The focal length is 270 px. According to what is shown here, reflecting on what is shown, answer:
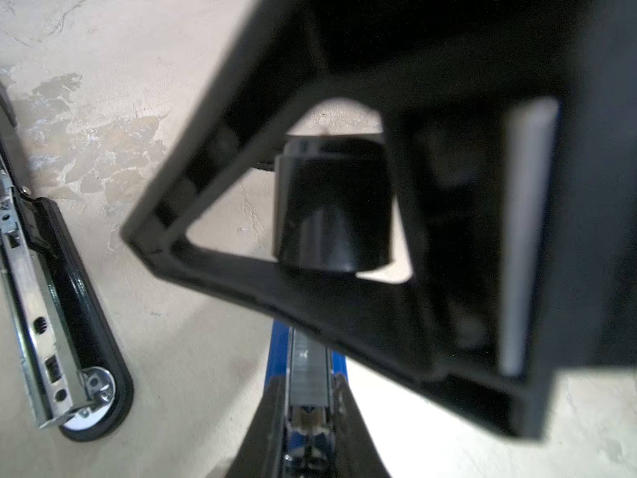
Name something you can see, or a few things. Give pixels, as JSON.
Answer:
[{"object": "blue stapler", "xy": [276, 364]}]

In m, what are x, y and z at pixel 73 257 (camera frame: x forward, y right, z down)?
(0.172, -0.165, 0.012)

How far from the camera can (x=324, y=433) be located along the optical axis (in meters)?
0.067

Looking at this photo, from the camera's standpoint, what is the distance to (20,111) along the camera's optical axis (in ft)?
0.677

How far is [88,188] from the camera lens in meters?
0.195

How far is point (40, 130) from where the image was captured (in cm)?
20.4

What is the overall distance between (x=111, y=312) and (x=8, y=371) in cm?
5.8

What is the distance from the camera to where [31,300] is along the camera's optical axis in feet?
0.458

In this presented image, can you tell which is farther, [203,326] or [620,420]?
[620,420]

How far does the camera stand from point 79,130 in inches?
8.24

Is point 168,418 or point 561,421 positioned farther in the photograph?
point 561,421

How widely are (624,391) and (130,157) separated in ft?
1.351

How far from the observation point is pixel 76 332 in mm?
156

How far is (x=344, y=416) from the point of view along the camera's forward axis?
6.6 cm

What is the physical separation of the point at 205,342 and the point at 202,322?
0.040 feet

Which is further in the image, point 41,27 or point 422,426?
point 41,27

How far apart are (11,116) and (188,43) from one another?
0.526 feet

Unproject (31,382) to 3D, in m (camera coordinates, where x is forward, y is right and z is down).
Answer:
(0.126, -0.141, 0.066)
